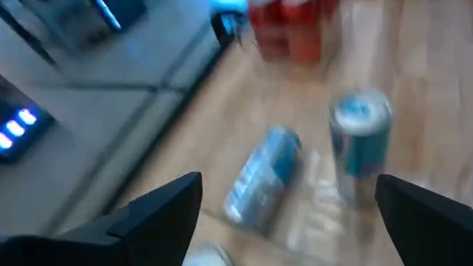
**If I drag the silver-blue can at (x=255, y=195) straight toward the soda can at (x=361, y=117), which way does it move in the image, right or left?**
Right

**Sliding the soda can at (x=361, y=117) away from the silver-blue can at (x=255, y=195)? Push it right or left, as the camera sees it?**
Right

**Should a hand pushing the red can at (x=299, y=2) toward the gripper rest on its right side, camera's view?**
Yes

